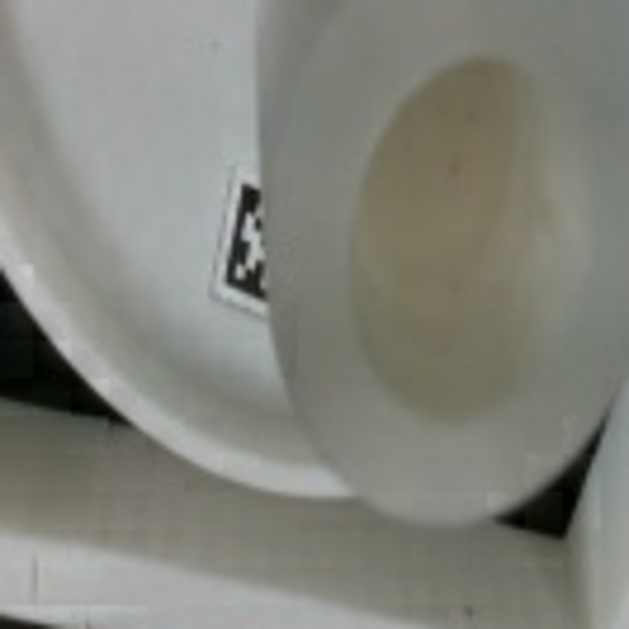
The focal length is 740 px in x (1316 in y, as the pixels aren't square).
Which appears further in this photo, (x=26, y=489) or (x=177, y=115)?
(x=26, y=489)

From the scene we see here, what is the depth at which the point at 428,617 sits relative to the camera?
22.4cm

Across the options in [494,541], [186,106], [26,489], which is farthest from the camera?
[494,541]

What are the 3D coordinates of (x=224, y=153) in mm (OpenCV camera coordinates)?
(-23, -23, 191)

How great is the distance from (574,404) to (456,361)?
14mm

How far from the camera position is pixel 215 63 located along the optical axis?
18.1 centimetres

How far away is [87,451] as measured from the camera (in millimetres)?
217

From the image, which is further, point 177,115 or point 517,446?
point 177,115

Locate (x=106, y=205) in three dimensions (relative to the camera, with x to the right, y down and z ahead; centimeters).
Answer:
(-5.5, -1.6, 19.4)

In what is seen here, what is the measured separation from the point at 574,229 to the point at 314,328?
3.0cm

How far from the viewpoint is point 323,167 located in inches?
3.04

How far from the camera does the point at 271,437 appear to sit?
0.707 feet

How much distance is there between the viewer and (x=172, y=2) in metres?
0.175

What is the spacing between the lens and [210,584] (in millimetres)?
212

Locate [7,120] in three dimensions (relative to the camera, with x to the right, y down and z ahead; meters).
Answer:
(-0.076, -0.027, 0.180)

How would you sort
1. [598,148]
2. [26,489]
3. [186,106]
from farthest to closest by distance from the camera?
1. [26,489]
2. [186,106]
3. [598,148]

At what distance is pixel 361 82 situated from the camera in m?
0.074

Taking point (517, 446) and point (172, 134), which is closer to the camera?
point (517, 446)

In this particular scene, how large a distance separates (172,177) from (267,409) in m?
0.049

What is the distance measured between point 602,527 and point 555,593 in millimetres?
19

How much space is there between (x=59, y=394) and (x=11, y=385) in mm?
14

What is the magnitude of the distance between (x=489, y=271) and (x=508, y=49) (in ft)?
0.078

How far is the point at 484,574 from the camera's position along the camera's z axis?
9.27 inches
